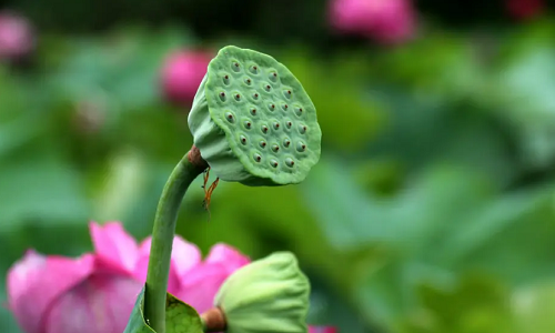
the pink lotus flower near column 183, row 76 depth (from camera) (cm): 293
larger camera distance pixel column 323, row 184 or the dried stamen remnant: pixel column 323, row 184
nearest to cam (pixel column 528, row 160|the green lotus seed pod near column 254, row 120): green lotus seed pod near column 254, row 120
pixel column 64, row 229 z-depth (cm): 188
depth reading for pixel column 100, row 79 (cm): 409
